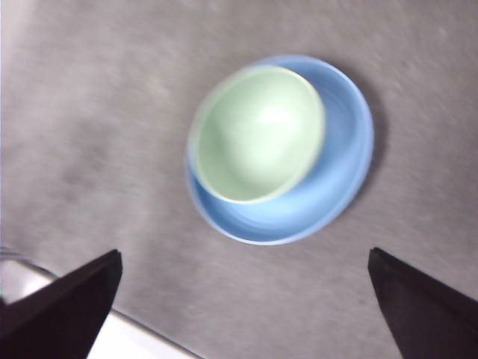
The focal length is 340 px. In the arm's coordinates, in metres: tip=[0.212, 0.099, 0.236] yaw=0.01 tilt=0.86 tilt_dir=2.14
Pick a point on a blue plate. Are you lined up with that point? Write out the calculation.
Blue plate: pixel (286, 218)
Going straight down, the gripper lands at: (368, 281)
Gap right in the picture ≈ -0.069 m
Gap up in the picture ≈ 0.059 m
Picture right, in the arm's axes = (cos(yaw), sin(yaw)) = (cos(0.01), sin(0.01)) = (1.000, 0.010)
Picture up, in the arm's axes = (-sin(yaw), cos(yaw)) = (-0.010, 1.000)
Move = gap right × picture right + gap up × picture up = -0.069 × (1.000, 0.010) + 0.059 × (-0.010, 1.000) = (-0.070, 0.058) m
Target = tip + move = (0.212, 0.099) + (-0.070, 0.058) = (0.142, 0.157) m
Length of the move = √((-0.070)² + 0.058²) = 0.091 m
Lined up (within 0.02 m)? 0.091 ≥ 0.02, so no
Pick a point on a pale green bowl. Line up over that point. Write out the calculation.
Pale green bowl: pixel (256, 140)
Going straight down, the gripper lands at: (368, 281)
Gap right in the picture ≈ -0.101 m
Gap up in the picture ≈ 0.149 m
Picture right, in the arm's axes = (cos(yaw), sin(yaw)) = (cos(0.01), sin(0.01)) = (1.000, 0.010)
Picture up, in the arm's axes = (-sin(yaw), cos(yaw)) = (-0.010, 1.000)
Move = gap right × picture right + gap up × picture up = -0.101 × (1.000, 0.010) + 0.149 × (-0.010, 1.000) = (-0.102, 0.148) m
Target = tip + move = (0.212, 0.099) + (-0.102, 0.148) = (0.110, 0.247) m
Length of the move = √((-0.102)² + 0.148²) = 0.180 m
Lined up to begin with (within 0.02 m)? 0.180 ≥ 0.02, so no
